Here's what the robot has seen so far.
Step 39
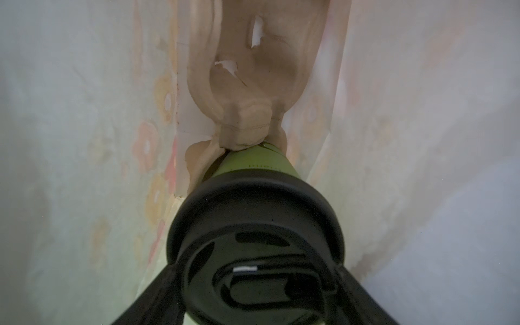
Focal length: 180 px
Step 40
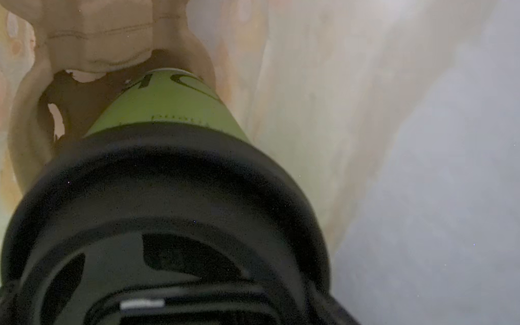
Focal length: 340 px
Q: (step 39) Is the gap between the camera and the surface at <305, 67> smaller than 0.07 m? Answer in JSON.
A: {"answer": false}
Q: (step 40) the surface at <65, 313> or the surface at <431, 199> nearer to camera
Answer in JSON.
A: {"answer": "surface at <65, 313>"}
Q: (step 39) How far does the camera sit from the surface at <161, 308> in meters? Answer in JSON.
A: {"answer_m": 0.059}
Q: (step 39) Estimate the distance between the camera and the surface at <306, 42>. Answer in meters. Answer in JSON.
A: {"answer_m": 0.134}
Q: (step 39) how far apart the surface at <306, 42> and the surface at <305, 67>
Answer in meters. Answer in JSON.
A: {"answer_m": 0.016}
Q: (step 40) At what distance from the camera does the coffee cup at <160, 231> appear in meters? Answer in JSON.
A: {"answer_m": 0.070}
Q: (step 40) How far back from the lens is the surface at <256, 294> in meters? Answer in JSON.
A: {"answer_m": 0.082}
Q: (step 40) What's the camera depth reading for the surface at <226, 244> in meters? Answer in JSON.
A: {"answer_m": 0.074}
